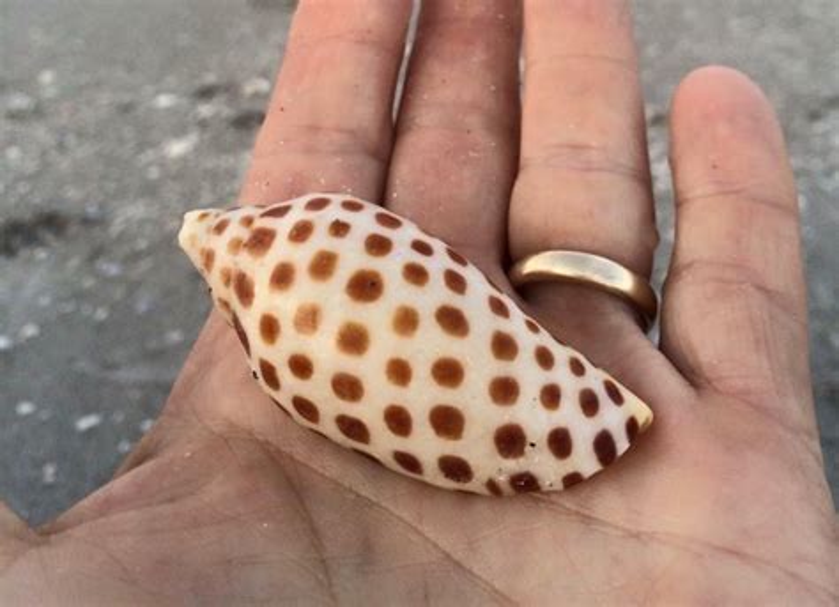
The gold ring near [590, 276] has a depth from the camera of 261 millimetres.
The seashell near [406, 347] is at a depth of 230 millimetres.
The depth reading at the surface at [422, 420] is 231 millimetres.
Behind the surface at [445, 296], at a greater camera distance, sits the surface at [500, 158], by 50 millimetres.
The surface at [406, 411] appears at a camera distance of 231 millimetres.
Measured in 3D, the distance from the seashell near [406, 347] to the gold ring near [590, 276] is 43 millimetres.
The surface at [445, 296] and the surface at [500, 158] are 56 millimetres apart.
